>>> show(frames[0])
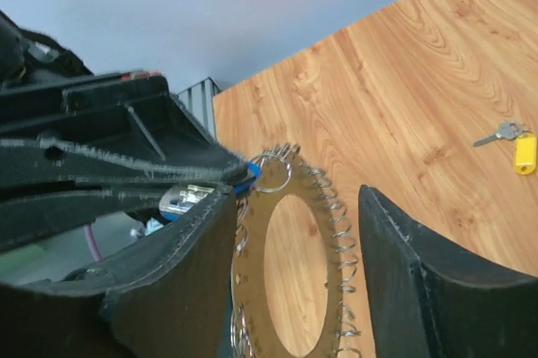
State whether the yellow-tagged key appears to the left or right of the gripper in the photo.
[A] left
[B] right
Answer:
B
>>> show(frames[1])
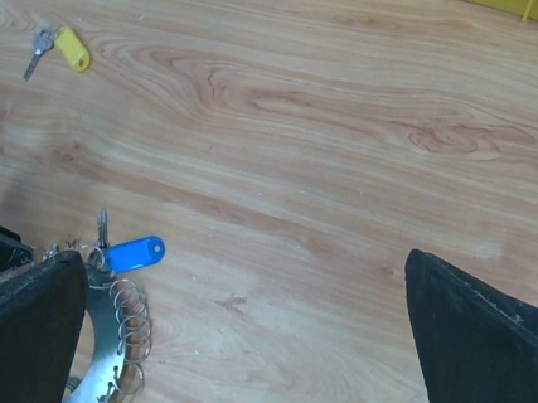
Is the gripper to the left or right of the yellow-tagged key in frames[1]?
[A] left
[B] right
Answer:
B
